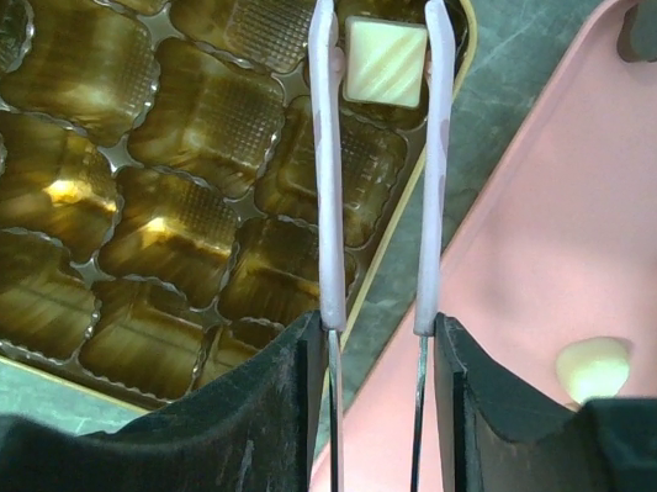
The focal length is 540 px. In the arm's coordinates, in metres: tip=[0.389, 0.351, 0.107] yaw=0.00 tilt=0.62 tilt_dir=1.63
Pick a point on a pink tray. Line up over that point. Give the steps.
Pink tray: at (594, 212)
Spot straight below the gripper: (398, 249)
Gap right in the picture ≈ 0.085 m
Gap up in the picture ≈ 0.017 m
Picture right, in the arm's axes = (cos(yaw), sin(yaw)) = (cos(0.00), sin(0.00)) = (1.000, 0.000)
Picture up, in the arm's axes = (-sin(yaw), cos(yaw)) = (0.000, 1.000)
Move = gap right × picture right + gap up × picture up = 0.085 × (1.000, 0.000) + 0.017 × (0.000, 1.000) = (0.085, 0.017) m
Target = tip + move = (0.389, 0.351) + (0.085, 0.017) = (0.474, 0.368) m
Length of the move = √(0.085² + 0.017²) = 0.087 m
Lined up to begin with (within 0.02 m)? 0.087 ≥ 0.02, so no
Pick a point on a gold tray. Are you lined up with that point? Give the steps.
Gold tray: at (94, 199)
Spot straight below the gripper: (398, 249)
Gap right in the picture ≈ -0.128 m
Gap up in the picture ≈ 0.024 m
Picture right, in the arm's axes = (cos(yaw), sin(yaw)) = (cos(0.00), sin(0.00)) = (1.000, 0.000)
Picture up, in the arm's axes = (-sin(yaw), cos(yaw)) = (0.000, 1.000)
Move = gap right × picture right + gap up × picture up = -0.128 × (1.000, 0.000) + 0.024 × (0.000, 1.000) = (-0.128, 0.024) m
Target = tip + move = (0.389, 0.351) + (-0.128, 0.024) = (0.261, 0.375) m
Length of the move = √((-0.128)² + 0.024²) = 0.130 m
Lined up (within 0.02 m)? 0.130 ≥ 0.02, so no
